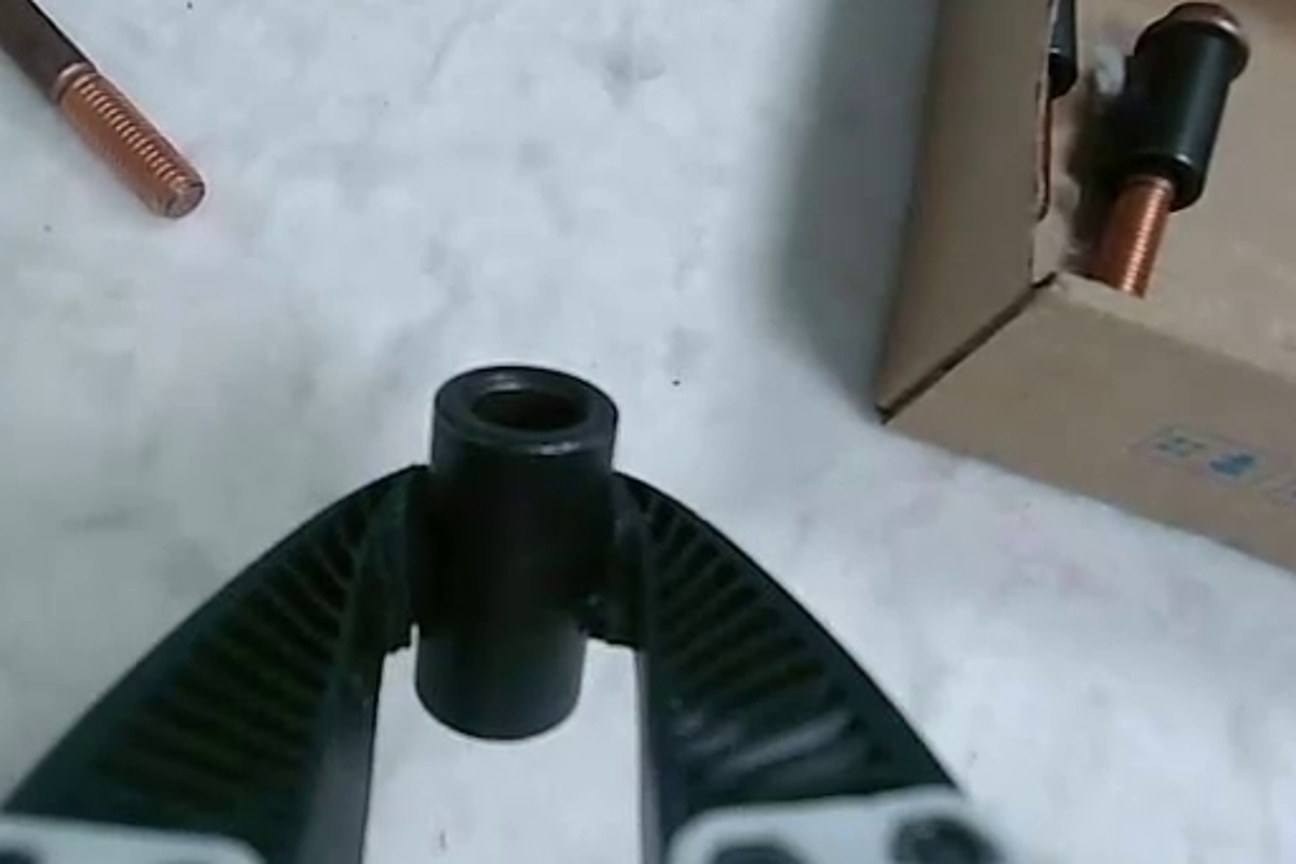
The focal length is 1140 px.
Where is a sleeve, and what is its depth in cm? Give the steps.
Pixel: (521, 605)
Opposite edges: (508, 366), (530, 737)
Span in pixels = sqrt((530 - 508)**2 + (737 - 366)**2) = 372 px
Physical span ~ 4.2 cm
Distance = focal length * physical span / span in pixels = 1140 * 4.2 / 372 = 12.9 cm
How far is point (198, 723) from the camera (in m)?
0.091
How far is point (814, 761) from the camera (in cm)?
8.7
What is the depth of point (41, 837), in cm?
7.6
